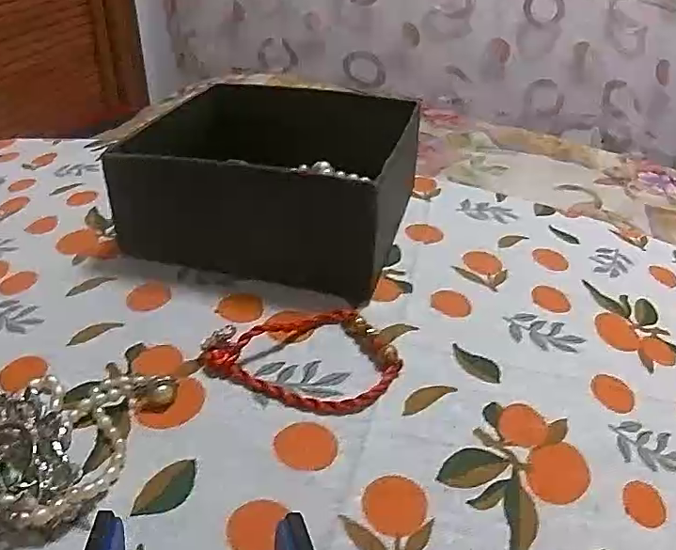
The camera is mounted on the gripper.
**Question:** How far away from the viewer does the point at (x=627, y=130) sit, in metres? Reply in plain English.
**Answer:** The point at (x=627, y=130) sits 1.869 m from the camera.

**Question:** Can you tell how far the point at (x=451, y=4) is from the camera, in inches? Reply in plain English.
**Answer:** The camera is separated from the point at (x=451, y=4) by 73.2 in.

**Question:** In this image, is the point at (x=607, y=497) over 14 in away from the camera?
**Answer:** No.

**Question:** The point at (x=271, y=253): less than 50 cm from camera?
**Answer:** Yes.

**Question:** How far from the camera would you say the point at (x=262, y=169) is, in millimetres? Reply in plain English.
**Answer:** The point at (x=262, y=169) has a depth from the camera of 231 mm.

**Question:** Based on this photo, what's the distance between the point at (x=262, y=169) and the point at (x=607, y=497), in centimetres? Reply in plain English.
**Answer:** The Euclidean distance from the point at (x=262, y=169) to the point at (x=607, y=497) measures 17.7 cm.

